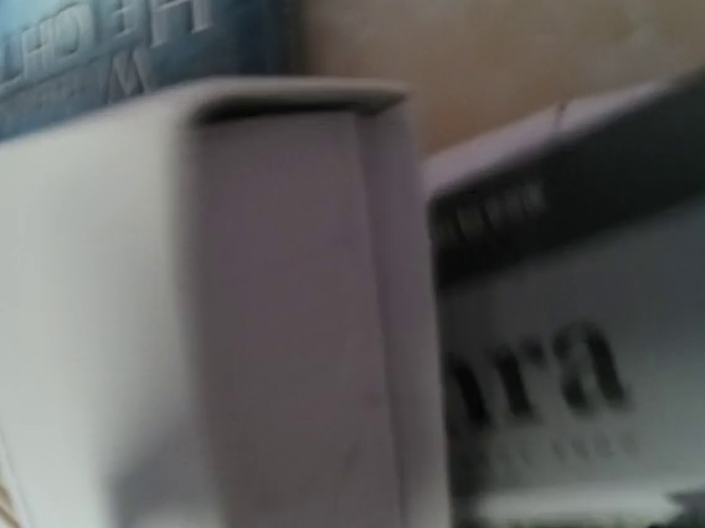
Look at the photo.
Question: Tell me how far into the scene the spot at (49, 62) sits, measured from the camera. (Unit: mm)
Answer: 193 mm.

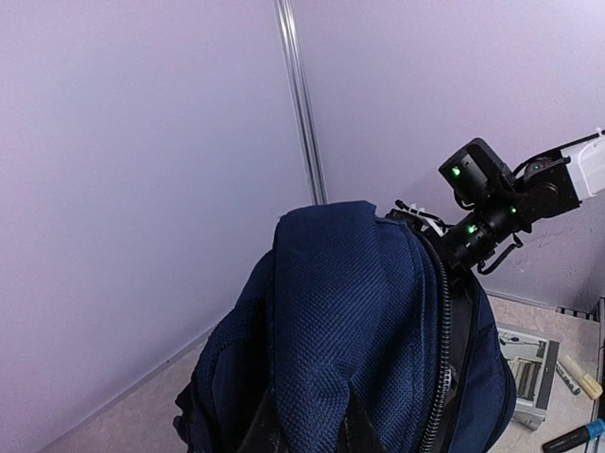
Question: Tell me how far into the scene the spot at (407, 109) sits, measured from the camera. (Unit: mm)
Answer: 639 mm.

